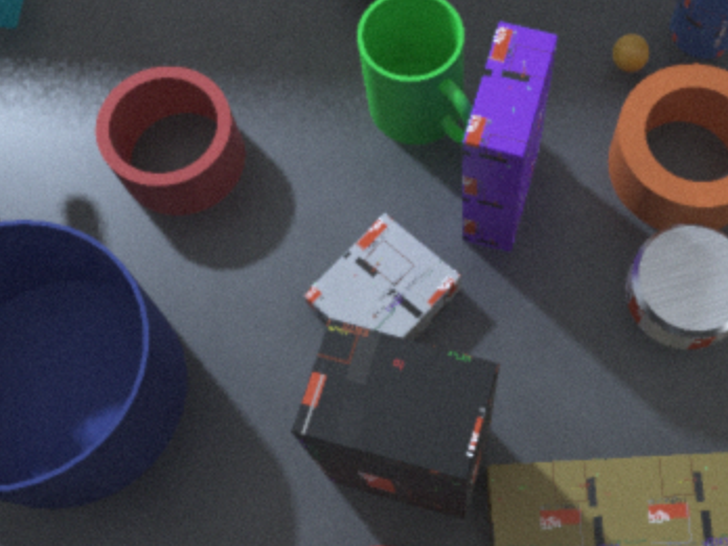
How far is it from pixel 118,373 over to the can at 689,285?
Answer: 39.9 centimetres
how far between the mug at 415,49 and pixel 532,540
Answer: 37.6 centimetres
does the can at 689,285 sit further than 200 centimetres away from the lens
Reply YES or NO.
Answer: NO
